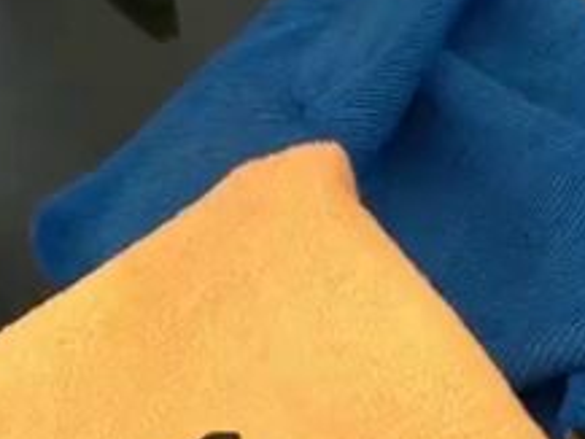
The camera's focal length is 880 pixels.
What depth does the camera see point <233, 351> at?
203 millimetres
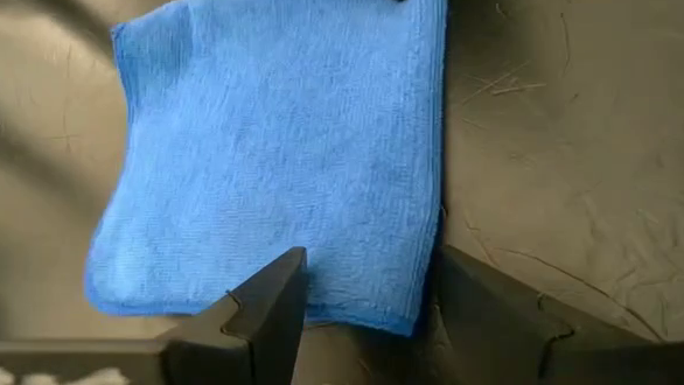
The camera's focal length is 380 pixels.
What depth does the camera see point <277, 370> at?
73 millimetres
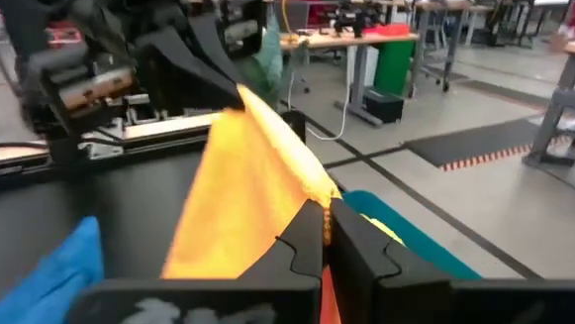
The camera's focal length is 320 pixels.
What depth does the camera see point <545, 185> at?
2112 millimetres
